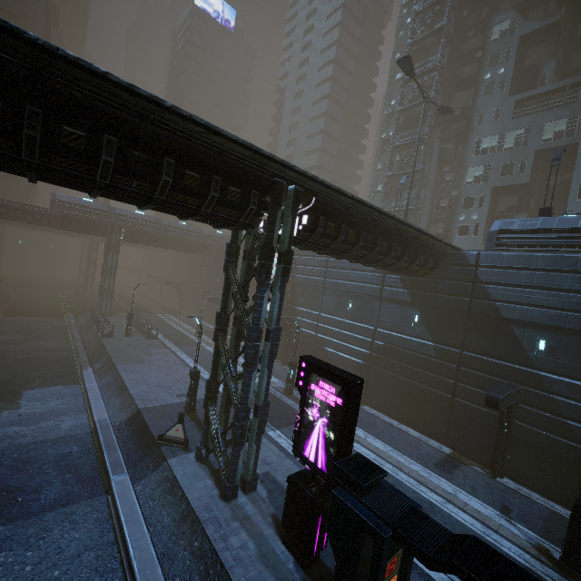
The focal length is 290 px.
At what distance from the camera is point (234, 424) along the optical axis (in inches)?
424

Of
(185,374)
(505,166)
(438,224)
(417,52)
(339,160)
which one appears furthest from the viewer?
(339,160)

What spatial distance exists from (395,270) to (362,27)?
59602 mm

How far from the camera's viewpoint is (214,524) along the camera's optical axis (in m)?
9.84

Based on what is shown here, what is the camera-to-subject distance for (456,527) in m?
11.4

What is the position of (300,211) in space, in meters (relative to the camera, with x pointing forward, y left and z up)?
(11.36, -0.37, 3.07)

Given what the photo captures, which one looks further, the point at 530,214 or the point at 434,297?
the point at 530,214

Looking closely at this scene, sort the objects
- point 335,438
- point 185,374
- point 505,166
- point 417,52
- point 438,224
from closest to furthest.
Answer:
point 335,438
point 185,374
point 505,166
point 438,224
point 417,52

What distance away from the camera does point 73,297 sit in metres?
51.4

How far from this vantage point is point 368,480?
7332 mm

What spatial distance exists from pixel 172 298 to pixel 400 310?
48.0 m

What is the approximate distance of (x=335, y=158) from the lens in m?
53.9

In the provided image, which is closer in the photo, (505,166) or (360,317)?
(360,317)

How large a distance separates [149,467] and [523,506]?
1705 centimetres

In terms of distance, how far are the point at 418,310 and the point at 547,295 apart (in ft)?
22.4

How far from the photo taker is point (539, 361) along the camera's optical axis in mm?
14867

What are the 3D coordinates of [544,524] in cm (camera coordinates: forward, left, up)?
(1234, -1077, -993)

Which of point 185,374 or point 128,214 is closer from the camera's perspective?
point 185,374

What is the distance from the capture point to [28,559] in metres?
8.85

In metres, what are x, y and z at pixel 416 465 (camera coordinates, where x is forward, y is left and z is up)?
(15.21, -6.58, -9.15)

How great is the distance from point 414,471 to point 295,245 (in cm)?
1273

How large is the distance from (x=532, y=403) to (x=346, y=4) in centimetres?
6401

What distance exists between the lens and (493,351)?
1639 cm
